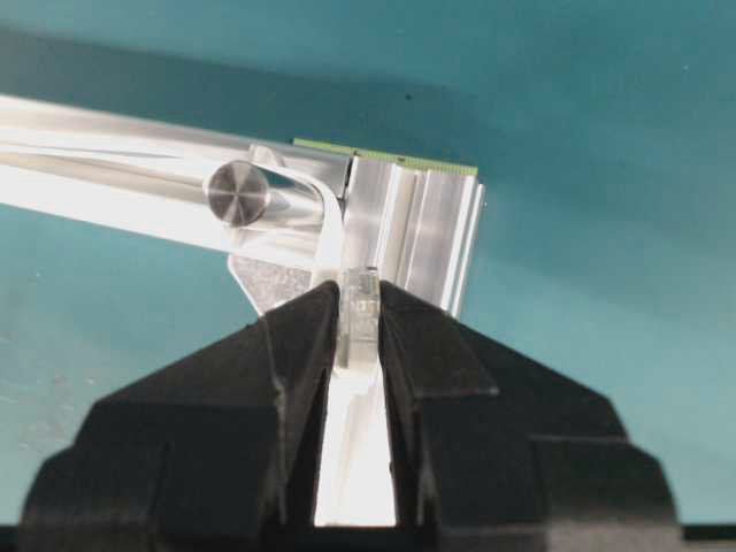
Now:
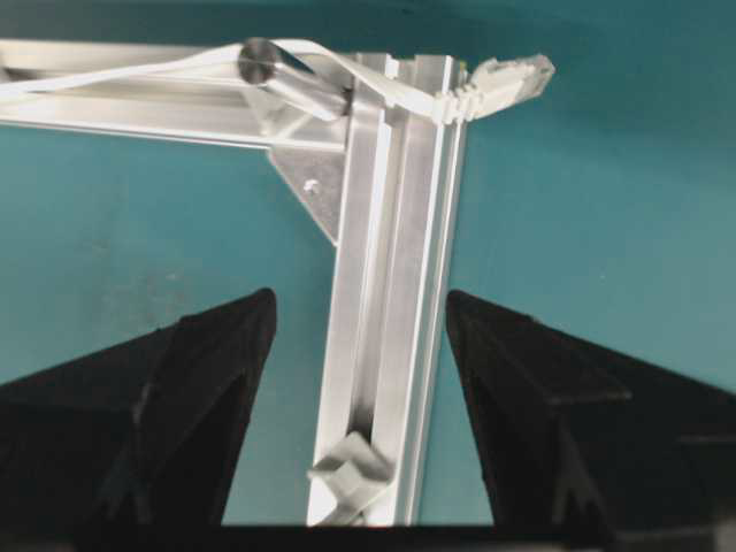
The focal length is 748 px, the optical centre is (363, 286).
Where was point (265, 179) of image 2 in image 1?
[215, 276]
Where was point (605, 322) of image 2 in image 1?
hidden
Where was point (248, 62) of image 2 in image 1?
[224, 195]
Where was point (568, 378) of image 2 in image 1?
on the gripper
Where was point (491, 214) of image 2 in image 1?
hidden
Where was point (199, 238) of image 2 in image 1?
[127, 338]
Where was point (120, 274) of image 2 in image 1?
[23, 369]
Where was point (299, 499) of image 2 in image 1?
out of view
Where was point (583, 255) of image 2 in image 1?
hidden
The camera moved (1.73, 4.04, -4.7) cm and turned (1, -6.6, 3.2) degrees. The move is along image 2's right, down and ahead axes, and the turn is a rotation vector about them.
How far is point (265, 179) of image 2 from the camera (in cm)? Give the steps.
Same point in image 1: (215, 276)
Lens distortion: small
Without the rotation = (215, 276) rotated by (-1, 6.6, -3.2) degrees = (303, 295)
Parallax in y = 295 − 179 = 116 px
Pixels from centre = 295 − 286 = 9 px
Depth = (focal length × move down − pixels from centre × move ahead) / parallax = (748 × 4.04 − 9 × (-4.7)) / 116 = (3021.92 − (-42.3)) / 116 = 3064.22 / 116 = 26.4 cm
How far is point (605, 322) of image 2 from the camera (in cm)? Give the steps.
Same point in image 1: hidden, so can't triangulate
Depth ≈ 22.8 cm
